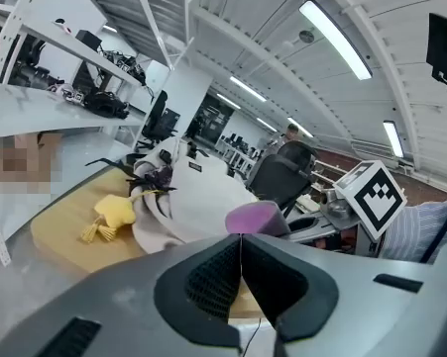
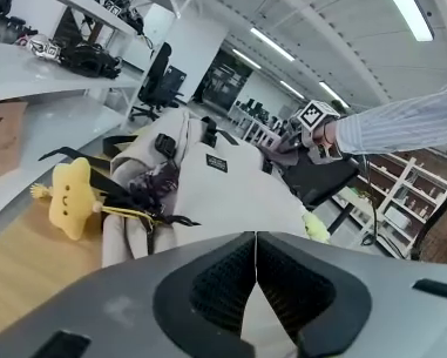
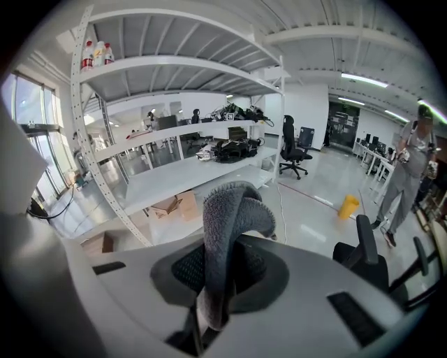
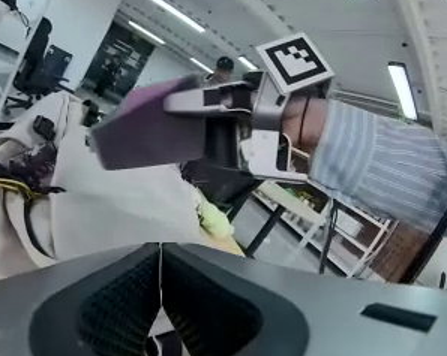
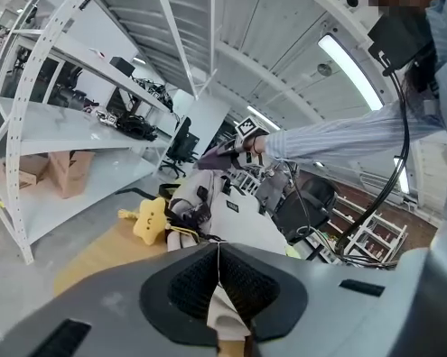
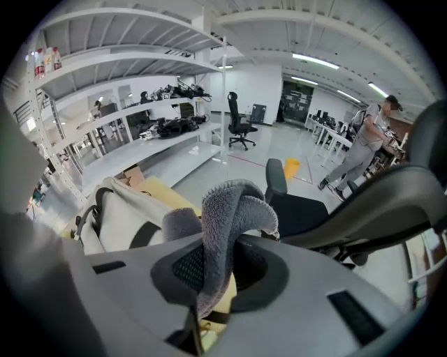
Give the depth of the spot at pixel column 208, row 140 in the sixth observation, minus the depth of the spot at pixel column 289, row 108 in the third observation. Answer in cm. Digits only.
-138.3
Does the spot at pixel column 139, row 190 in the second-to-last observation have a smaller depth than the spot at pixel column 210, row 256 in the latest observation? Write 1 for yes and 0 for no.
0
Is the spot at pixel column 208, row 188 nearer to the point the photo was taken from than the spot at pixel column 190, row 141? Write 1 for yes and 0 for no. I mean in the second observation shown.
1
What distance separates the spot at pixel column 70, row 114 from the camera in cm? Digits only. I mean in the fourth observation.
35.5
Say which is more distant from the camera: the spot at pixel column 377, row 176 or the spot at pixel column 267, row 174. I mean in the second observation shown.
spot at pixel column 377, row 176
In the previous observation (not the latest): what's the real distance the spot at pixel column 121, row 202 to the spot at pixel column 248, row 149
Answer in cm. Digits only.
135.9
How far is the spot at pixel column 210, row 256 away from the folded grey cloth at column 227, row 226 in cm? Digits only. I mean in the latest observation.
2.9
